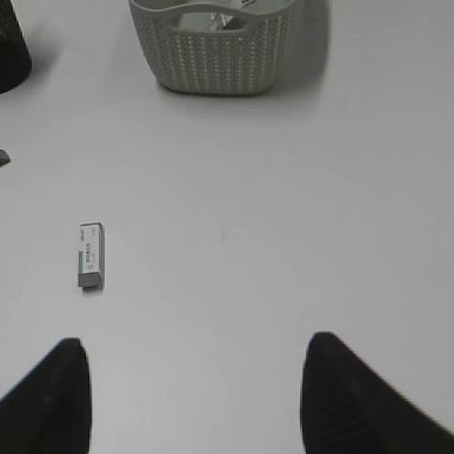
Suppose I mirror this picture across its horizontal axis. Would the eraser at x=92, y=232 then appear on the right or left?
Left.
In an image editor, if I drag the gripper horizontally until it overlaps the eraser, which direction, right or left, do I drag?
Left.
